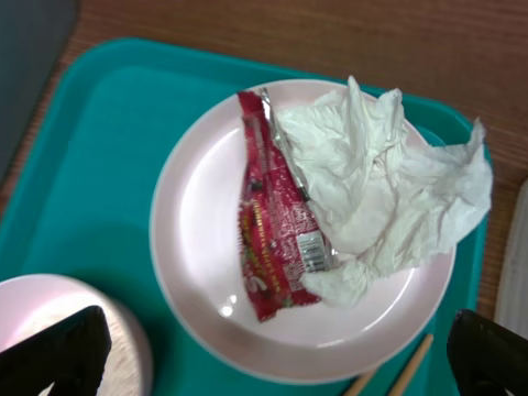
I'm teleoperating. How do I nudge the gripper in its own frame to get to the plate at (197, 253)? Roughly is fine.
Move the gripper 5 centimeters to the left, 6 centimeters down and 12 centimeters forward.
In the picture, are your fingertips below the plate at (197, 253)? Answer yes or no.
Yes.
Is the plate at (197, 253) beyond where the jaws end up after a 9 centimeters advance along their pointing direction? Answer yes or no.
yes
